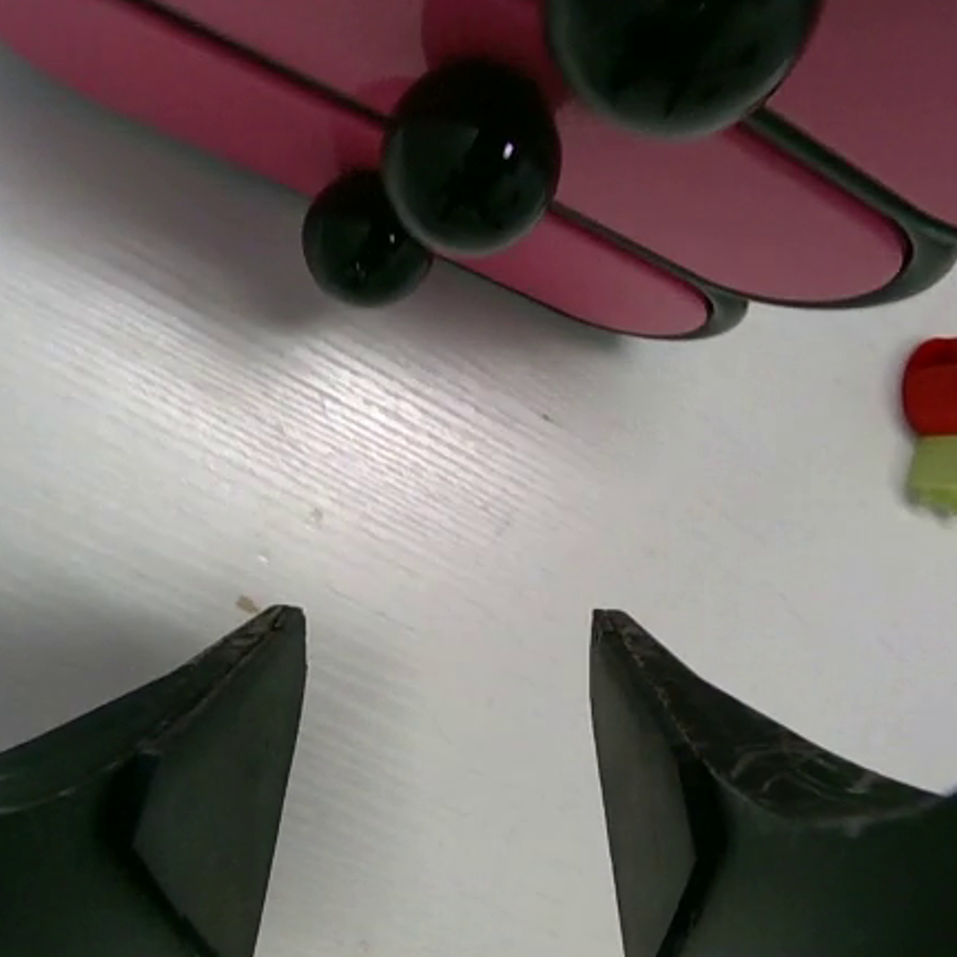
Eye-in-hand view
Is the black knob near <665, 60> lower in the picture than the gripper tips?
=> no
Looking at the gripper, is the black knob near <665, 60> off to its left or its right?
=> right
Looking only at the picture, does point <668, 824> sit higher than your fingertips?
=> no
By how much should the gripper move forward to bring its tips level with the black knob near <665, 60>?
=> approximately 0.6 in
